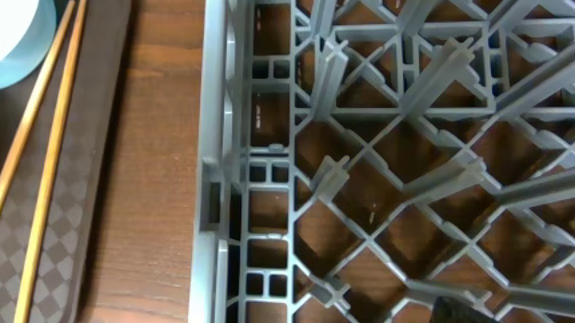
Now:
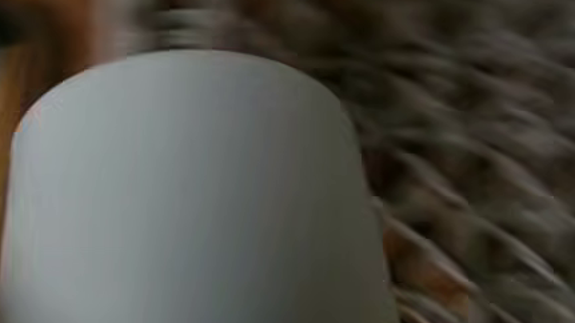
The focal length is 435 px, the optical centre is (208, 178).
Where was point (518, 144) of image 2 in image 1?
out of view
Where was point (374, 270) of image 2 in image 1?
on the gripper
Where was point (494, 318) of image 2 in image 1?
out of view
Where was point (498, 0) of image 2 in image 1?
out of view
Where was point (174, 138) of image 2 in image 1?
out of view
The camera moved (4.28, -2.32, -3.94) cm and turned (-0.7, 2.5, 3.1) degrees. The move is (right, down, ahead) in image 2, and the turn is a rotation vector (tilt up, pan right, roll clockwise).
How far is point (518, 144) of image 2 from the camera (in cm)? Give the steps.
In image 1: out of view, so can't triangulate
Depth by eye ~ 28.3 cm
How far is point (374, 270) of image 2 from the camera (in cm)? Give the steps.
In image 1: it moves with the camera, so can't triangulate
Depth by eye ~ 7.2 cm
